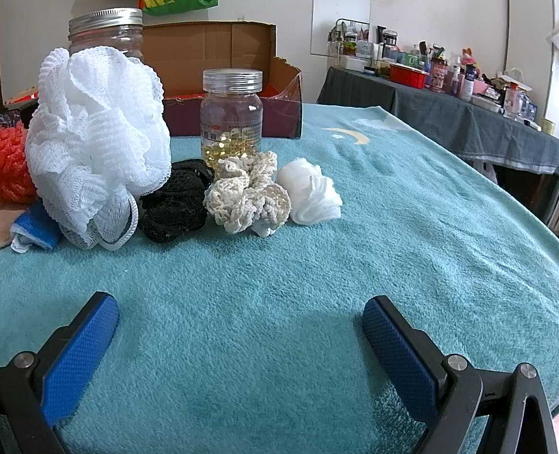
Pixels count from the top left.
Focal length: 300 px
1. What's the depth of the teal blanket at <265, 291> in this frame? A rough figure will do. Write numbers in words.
one hundred twenty-three millimetres
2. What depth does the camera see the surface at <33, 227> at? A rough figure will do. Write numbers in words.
one hundred seventeen millimetres
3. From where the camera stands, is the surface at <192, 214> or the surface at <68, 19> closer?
the surface at <192, 214>
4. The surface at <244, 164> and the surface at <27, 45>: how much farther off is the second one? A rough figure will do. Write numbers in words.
seven hundred forty-three millimetres
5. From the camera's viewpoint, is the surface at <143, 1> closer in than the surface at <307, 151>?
no
